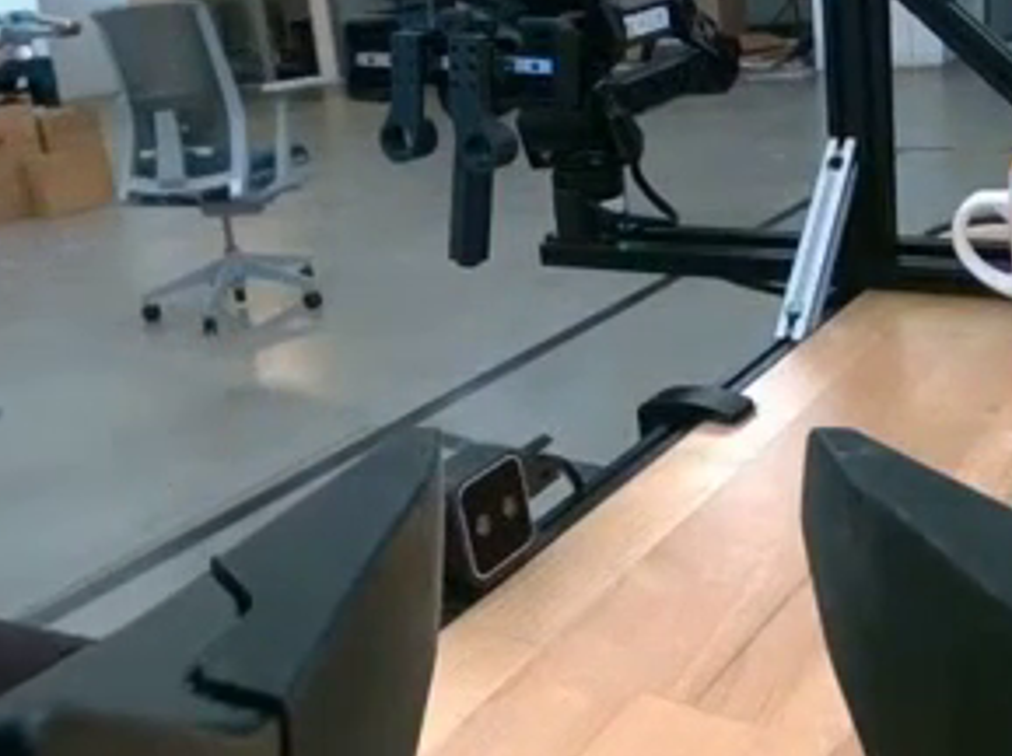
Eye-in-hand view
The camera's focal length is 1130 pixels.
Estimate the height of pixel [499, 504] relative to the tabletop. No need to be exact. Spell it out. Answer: three centimetres
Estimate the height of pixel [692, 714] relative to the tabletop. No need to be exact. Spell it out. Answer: zero centimetres
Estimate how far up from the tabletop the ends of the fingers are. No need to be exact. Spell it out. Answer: twenty-one centimetres
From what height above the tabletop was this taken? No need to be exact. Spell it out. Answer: twenty-six centimetres
